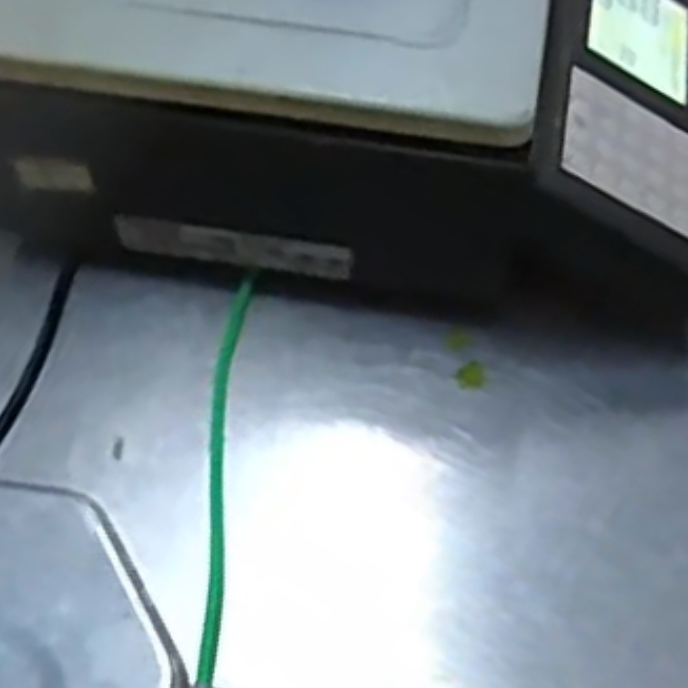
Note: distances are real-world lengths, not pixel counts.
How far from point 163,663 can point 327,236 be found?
28.4cm

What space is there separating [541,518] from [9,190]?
12.97 inches

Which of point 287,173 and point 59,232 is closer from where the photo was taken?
point 287,173

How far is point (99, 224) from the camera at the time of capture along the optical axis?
0.714m

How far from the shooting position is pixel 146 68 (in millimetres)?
614

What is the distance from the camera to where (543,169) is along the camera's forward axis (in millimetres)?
624

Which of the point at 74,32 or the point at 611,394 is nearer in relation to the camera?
the point at 74,32

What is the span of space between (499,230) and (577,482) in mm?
139

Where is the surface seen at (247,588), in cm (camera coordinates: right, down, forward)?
(-4.7, 12.2, 65.4)

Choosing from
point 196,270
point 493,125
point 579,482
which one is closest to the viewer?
point 493,125

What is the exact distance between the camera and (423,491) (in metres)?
0.673

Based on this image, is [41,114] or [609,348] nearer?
[41,114]

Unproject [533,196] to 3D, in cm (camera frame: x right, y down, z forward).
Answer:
(9.4, -7.3, 63.4)

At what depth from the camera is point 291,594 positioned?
0.654 metres

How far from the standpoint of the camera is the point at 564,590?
0.642 metres

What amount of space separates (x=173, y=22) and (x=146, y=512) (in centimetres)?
24.3

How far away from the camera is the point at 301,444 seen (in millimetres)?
688

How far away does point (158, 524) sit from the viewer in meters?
0.664

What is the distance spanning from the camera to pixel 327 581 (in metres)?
0.655

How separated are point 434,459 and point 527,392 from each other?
6.7cm

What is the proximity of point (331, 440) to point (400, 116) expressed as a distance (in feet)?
0.593

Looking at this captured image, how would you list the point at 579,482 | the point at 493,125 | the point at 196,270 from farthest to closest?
1. the point at 196,270
2. the point at 579,482
3. the point at 493,125

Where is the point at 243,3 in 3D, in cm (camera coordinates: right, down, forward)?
(-4.8, -16.6, 64.2)
